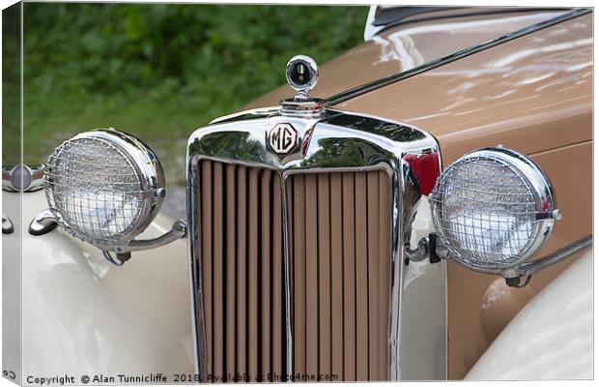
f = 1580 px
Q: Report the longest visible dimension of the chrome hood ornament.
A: 0.09 meters
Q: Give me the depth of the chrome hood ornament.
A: 2.45 meters
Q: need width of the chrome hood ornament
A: 0.06 meters
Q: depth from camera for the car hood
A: 3.13 meters
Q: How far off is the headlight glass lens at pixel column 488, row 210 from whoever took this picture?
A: 2.31 meters
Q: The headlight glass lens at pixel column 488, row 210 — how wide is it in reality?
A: 0.18 meters
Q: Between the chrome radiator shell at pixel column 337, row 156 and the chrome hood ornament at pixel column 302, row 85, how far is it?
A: 0.13 meters
